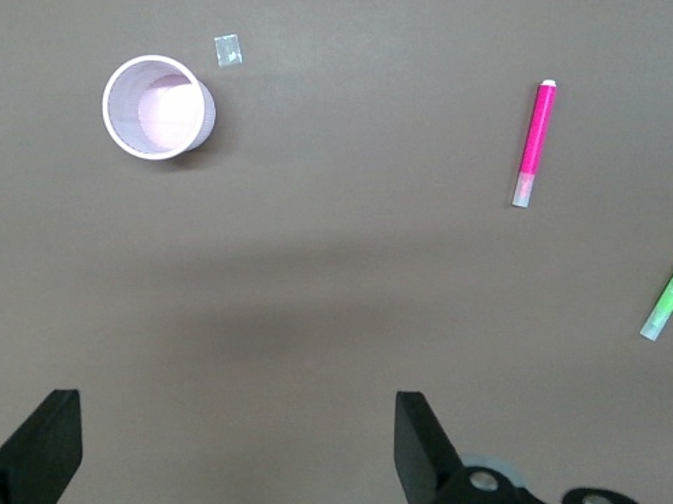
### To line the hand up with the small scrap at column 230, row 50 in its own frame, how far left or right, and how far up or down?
3.4 centimeters to the left and 18.2 centimeters up

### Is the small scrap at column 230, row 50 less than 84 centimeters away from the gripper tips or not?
yes

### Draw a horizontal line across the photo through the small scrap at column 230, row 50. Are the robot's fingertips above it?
no

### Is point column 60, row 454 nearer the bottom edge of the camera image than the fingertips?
yes

